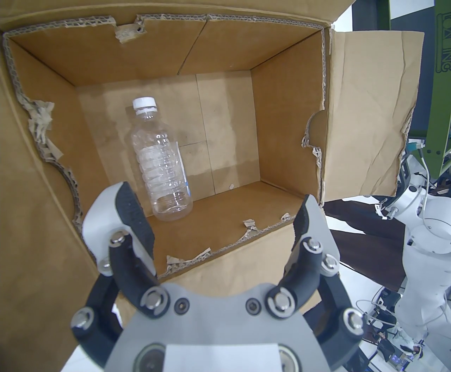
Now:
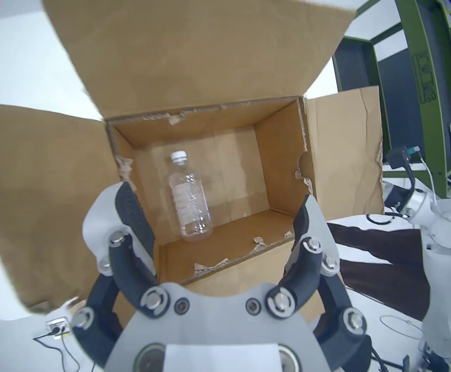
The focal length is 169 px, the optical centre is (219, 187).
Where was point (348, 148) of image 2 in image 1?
[374, 111]
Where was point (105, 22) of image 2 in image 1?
out of view
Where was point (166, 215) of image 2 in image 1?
[133, 186]
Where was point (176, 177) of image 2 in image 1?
[143, 137]
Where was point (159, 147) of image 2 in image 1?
[116, 90]
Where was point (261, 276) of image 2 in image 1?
[251, 268]
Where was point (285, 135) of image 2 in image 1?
[295, 85]
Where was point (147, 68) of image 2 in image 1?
out of view
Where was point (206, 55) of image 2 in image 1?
out of view
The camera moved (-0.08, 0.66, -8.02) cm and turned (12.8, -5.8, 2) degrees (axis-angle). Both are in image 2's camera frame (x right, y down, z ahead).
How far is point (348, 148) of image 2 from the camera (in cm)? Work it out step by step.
Match in image 1: (374, 111)
Lens distortion: too large to triangulate
Estimated depth ≈ 29.2 cm
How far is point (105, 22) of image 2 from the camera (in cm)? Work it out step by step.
Match in image 1: out of view, so can't triangulate
Estimated depth ≈ 11.2 cm
